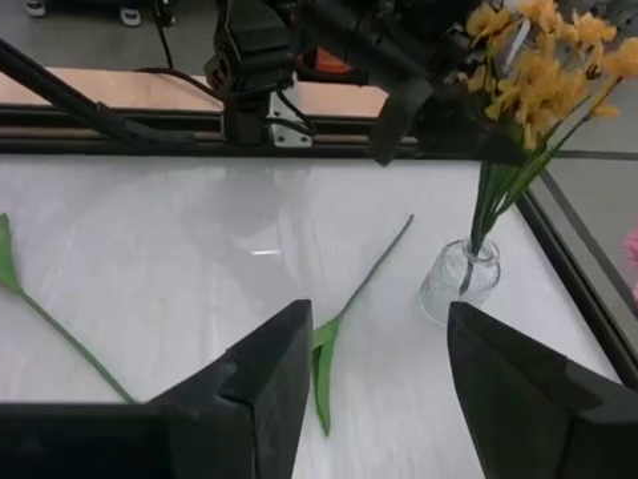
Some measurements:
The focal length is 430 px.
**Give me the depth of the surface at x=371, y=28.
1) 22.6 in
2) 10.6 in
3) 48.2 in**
2

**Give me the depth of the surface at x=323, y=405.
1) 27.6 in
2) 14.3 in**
2

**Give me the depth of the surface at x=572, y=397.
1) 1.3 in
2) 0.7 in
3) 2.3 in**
3

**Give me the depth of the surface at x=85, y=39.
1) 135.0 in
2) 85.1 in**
2

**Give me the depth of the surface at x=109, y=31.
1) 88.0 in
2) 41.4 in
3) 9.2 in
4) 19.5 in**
1

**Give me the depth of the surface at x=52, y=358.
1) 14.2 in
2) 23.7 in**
1

